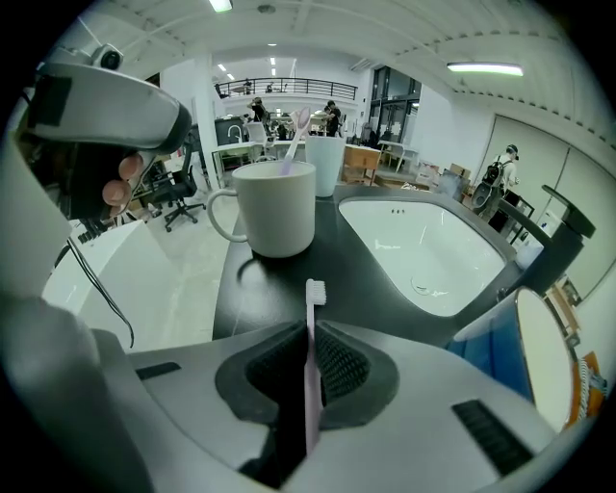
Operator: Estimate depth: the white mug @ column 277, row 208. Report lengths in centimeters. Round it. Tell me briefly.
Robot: I'd estimate 13 cm.
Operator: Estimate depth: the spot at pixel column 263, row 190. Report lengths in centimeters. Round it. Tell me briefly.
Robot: I'd estimate 12 cm.
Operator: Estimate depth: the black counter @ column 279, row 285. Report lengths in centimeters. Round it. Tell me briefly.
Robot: I'd estimate 15 cm.
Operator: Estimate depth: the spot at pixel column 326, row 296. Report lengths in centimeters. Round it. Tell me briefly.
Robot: I'd estimate 15 cm.
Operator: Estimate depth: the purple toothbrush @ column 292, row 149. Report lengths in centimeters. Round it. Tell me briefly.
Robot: I'd estimate 16 cm.
